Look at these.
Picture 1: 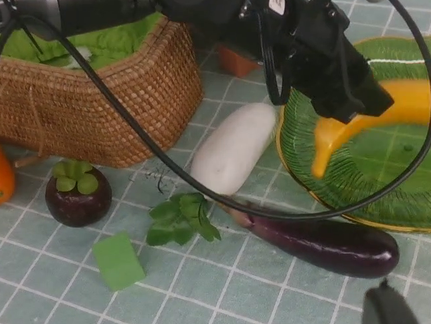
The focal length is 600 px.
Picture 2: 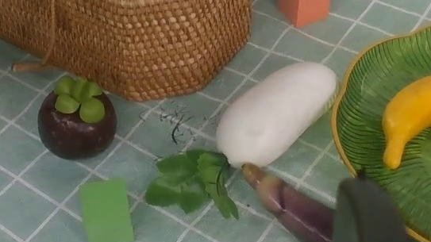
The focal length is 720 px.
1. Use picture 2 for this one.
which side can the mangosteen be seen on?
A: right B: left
B: left
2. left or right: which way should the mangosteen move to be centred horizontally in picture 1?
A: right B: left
A: right
